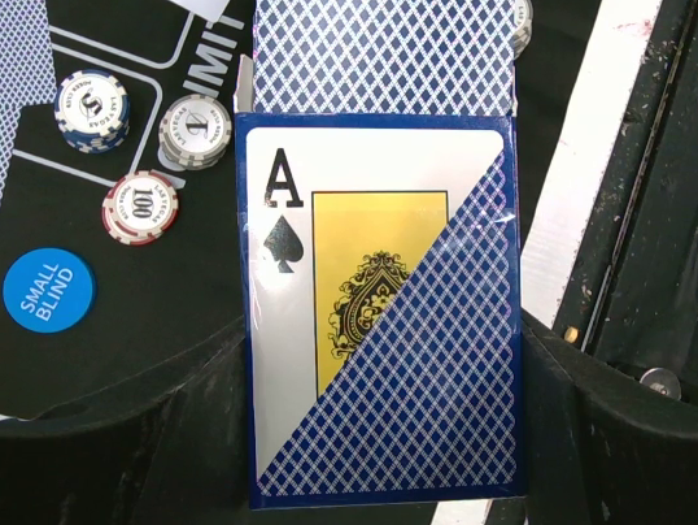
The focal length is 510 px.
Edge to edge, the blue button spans 2.0 in.
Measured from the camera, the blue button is 11.8 in away.
